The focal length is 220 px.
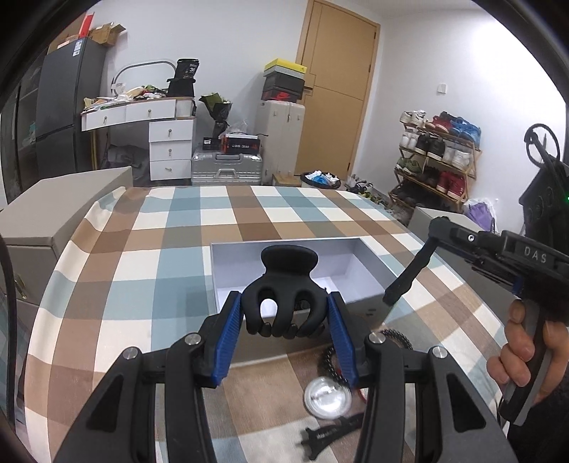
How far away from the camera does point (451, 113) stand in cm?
112.3

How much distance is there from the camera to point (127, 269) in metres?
0.236

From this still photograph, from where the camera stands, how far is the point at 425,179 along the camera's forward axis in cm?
132.4

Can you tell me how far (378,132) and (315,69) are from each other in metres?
0.936

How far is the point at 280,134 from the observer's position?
1495 mm

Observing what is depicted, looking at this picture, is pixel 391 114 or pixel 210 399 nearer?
pixel 210 399

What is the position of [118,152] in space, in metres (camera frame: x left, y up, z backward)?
(1.402, 0.763, -1.331)

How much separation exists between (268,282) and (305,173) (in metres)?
1.311

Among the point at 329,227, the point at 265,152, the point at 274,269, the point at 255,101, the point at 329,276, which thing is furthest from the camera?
the point at 255,101

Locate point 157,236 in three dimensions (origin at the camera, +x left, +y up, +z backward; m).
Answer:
(0.204, 0.012, -0.307)

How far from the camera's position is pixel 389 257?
14.45 inches

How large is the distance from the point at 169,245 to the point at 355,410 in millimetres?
312

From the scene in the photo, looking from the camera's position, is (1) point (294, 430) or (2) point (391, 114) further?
(2) point (391, 114)

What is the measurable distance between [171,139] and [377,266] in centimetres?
161.2

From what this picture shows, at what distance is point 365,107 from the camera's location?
2004 mm

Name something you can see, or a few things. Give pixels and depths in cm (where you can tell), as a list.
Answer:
- open grey box (227, 270): 22.9 cm
- black beaded bracelet (395, 337)
- counter (142, 249): 27.4 cm
- round clear-lidded case (327, 395)
- stacked shoebox (282, 93): 142.7 cm

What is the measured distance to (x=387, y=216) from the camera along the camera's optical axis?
0.548 meters

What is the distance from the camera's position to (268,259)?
119 mm
